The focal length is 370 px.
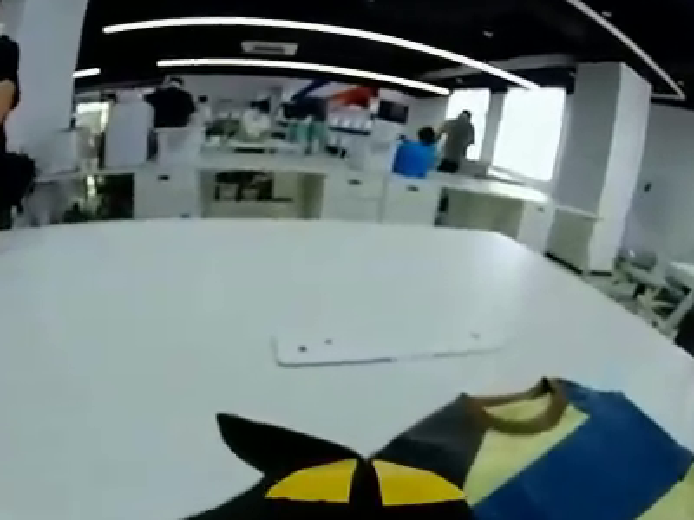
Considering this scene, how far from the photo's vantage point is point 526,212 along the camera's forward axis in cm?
270.3

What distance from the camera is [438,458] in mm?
254

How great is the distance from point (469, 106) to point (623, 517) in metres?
6.807

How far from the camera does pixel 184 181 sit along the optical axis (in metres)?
1.984

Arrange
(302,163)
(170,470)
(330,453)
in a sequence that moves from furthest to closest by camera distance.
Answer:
(302,163) > (170,470) > (330,453)

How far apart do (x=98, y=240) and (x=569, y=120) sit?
4.731 meters

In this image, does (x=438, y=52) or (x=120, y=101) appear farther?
(x=438, y=52)

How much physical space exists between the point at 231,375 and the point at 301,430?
0.100 meters

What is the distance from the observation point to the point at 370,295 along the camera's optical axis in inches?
21.57

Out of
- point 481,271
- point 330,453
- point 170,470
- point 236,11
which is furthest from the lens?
point 236,11

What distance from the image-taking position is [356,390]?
13.37 inches

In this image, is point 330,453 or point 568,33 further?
point 568,33

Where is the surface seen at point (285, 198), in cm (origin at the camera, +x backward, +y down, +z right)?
(-463.7, -79.6, -78.5)

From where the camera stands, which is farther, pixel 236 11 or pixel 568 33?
pixel 236 11

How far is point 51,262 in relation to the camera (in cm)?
54.4

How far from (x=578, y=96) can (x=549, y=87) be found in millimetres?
1211

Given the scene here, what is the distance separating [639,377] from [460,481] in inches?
14.94

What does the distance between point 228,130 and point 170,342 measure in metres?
5.253

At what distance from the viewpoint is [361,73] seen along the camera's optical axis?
6.046 meters

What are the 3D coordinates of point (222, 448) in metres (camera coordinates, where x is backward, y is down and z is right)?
(-0.249, 0.144, -0.099)

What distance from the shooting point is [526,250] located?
3.150 ft

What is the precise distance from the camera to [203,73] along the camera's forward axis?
5.479 metres

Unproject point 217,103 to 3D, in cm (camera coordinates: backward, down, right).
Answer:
(-547.4, -264.9, -213.3)
